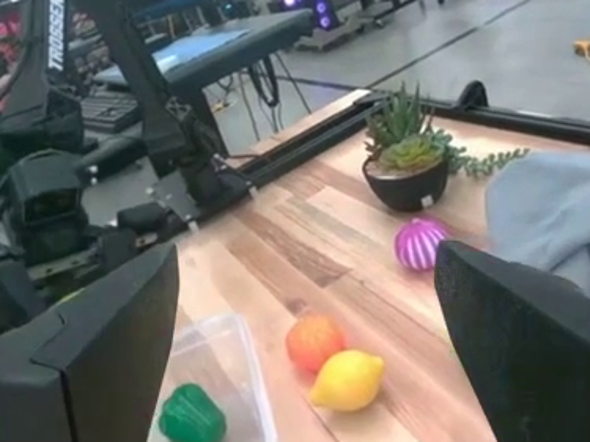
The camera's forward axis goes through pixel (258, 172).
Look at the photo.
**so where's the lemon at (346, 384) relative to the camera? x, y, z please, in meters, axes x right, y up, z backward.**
[0.066, -0.160, -0.388]

